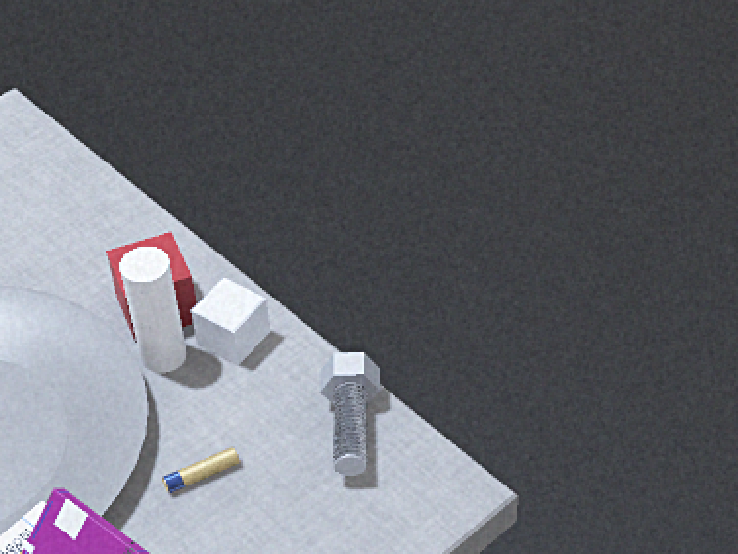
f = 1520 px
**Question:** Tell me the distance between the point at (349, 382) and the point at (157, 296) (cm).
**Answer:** 12.2

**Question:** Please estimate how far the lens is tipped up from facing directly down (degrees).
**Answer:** 43

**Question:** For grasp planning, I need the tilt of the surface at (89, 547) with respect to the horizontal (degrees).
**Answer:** 43

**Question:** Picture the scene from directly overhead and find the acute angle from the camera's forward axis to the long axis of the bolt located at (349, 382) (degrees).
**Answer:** 2

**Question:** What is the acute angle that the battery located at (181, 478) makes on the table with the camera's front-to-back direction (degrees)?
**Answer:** 64

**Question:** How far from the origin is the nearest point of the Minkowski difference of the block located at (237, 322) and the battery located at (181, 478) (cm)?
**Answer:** 6.7

